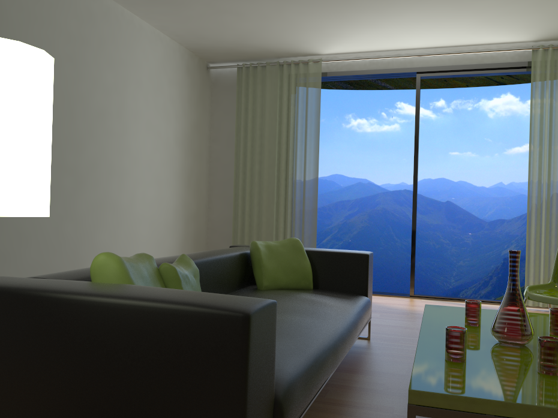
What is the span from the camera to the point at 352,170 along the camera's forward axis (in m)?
12.0

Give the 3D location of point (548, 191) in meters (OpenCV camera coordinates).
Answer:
(2.64, -0.18, 5.25)

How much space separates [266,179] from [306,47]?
59.2 inches

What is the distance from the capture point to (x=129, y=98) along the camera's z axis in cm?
478

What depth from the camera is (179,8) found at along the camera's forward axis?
4.66m

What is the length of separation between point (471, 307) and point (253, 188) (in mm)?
3798

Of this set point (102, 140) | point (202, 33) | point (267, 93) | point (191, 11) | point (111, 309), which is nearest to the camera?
point (111, 309)

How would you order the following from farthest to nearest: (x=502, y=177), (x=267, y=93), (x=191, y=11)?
(x=502, y=177) > (x=267, y=93) > (x=191, y=11)

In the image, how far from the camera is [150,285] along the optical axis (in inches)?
78.7

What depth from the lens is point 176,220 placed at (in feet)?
18.6

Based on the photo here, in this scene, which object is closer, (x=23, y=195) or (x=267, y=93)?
(x=23, y=195)

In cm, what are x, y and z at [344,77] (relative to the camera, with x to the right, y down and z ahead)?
(74, -149, 606)

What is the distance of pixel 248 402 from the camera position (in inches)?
53.3

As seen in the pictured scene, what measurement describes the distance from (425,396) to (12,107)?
1.38 m

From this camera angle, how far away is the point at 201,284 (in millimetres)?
2837

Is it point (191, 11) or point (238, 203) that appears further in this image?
point (238, 203)

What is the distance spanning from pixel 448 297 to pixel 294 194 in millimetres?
2001

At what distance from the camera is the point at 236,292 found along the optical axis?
3249mm

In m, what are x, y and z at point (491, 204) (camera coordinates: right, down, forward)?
(4.47, -0.09, 11.25)

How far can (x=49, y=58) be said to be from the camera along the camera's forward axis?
4.23 feet

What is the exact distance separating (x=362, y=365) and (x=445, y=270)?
9018 millimetres

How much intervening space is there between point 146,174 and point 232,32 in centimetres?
164
